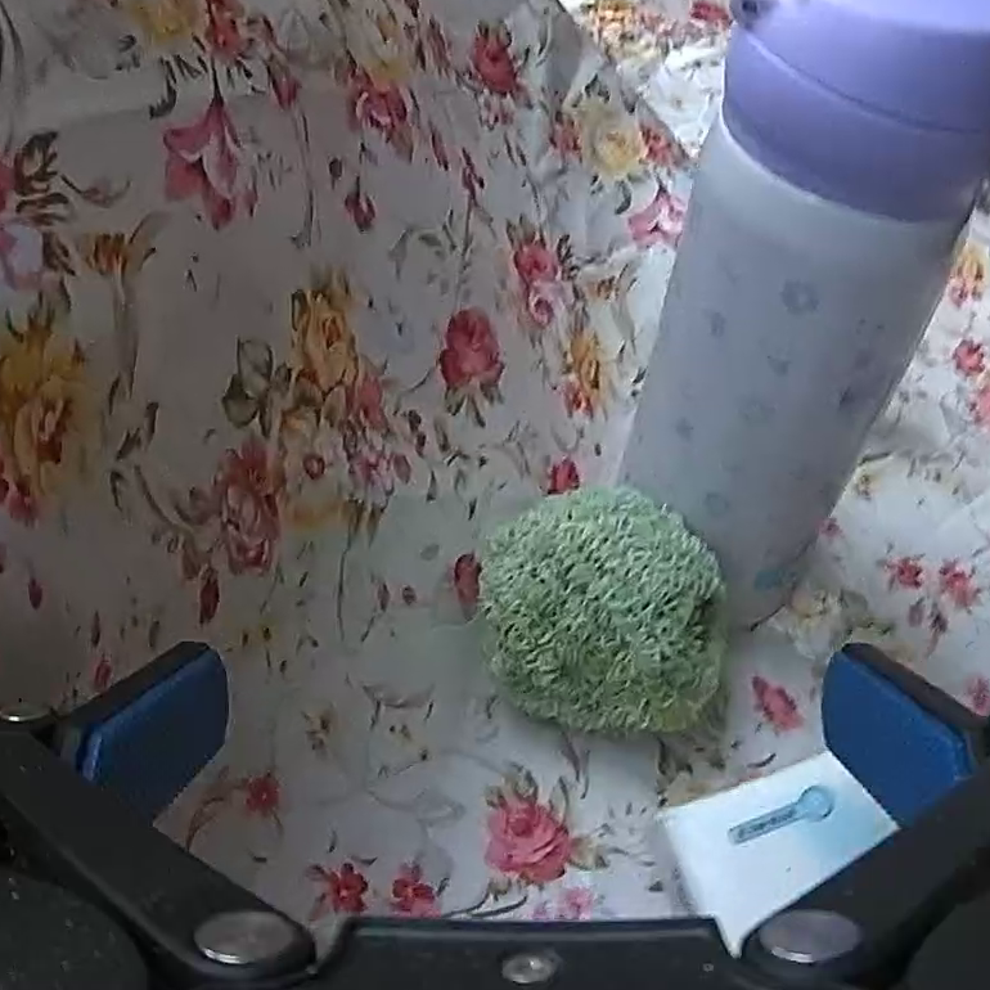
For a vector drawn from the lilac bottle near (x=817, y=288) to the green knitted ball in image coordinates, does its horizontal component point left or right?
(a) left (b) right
(a)
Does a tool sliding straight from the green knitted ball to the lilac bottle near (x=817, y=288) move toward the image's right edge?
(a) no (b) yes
(b)
